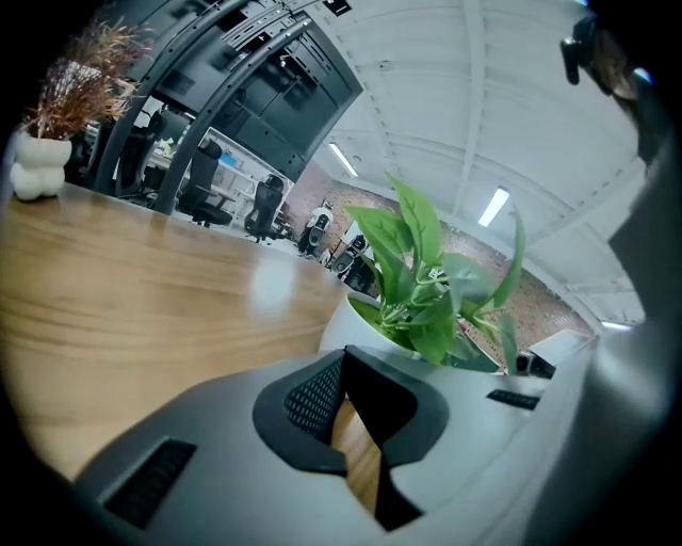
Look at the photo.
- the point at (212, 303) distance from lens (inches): 5.7
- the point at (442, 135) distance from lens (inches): 65.5
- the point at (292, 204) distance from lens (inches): 155.0
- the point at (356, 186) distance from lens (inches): 162.1
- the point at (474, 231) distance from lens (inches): 115.6
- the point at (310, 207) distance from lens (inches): 169.0
